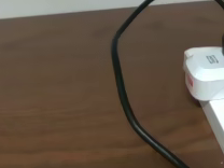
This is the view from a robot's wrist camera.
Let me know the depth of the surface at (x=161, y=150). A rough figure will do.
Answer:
0.33 m
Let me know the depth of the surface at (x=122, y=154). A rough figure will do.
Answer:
0.34 m
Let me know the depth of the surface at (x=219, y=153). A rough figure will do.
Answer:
0.33 m
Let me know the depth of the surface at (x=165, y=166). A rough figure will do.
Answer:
0.32 m
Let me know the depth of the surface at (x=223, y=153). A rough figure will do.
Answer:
0.32 m
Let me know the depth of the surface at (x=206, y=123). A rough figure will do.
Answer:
0.36 m
